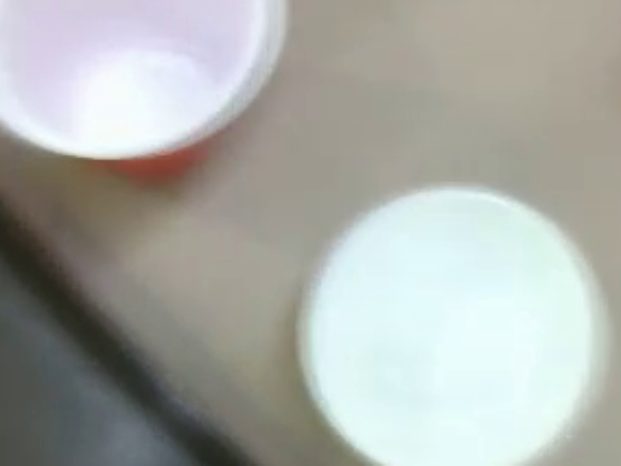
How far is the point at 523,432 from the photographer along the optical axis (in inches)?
13.24

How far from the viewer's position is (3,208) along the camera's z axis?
0.32m

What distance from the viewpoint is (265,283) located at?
34.7 cm

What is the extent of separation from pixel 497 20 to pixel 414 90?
2.64 inches

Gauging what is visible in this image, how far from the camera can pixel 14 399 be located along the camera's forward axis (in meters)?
0.30

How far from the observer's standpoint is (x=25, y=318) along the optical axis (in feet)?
1.01

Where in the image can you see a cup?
(125, 22)

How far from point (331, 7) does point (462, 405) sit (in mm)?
199

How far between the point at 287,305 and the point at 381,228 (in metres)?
0.05

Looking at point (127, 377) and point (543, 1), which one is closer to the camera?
point (127, 377)

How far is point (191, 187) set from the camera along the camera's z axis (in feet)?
1.14

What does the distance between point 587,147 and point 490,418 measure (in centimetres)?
16.0

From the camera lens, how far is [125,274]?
333 mm

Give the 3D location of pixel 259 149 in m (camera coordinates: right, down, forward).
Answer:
(-0.023, -0.038, 0.357)

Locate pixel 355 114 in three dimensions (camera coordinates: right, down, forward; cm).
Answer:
(2.1, -5.6, 37.2)

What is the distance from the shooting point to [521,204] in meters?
0.39
